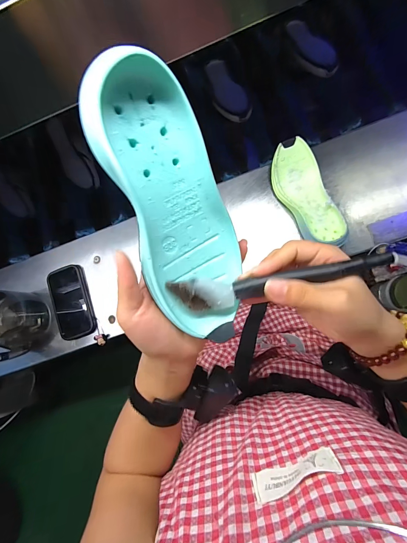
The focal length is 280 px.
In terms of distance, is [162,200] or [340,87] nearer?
[162,200]

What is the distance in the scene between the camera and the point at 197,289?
0.725ft

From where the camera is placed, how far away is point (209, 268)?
24.2 cm

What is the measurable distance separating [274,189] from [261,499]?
49.6cm

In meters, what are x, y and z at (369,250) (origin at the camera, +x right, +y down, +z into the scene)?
(0.322, -0.042, 0.535)

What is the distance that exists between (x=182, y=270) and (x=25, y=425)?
5.922 feet

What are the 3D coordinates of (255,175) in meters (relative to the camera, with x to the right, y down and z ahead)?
(0.110, -0.202, 0.584)

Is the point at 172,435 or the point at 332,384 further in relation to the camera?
the point at 332,384

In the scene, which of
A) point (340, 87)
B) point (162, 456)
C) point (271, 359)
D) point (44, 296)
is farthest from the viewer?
point (340, 87)

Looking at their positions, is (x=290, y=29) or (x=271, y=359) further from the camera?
(x=290, y=29)

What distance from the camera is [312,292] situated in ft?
0.665

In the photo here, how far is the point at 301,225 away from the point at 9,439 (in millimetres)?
1802

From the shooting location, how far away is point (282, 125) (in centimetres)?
66.7

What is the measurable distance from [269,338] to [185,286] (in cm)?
34.5

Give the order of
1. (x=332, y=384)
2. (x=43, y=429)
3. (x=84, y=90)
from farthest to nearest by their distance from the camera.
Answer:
(x=43, y=429), (x=332, y=384), (x=84, y=90)

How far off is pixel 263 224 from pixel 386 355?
0.395 meters

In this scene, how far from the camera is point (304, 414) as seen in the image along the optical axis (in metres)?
0.277

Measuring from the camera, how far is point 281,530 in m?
0.176

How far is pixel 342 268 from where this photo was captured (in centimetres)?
20.8

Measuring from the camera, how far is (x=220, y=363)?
50.2cm

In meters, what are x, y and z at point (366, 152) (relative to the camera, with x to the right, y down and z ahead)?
(0.330, -0.241, 0.560)

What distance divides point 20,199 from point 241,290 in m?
0.734

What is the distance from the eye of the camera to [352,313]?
20.0cm
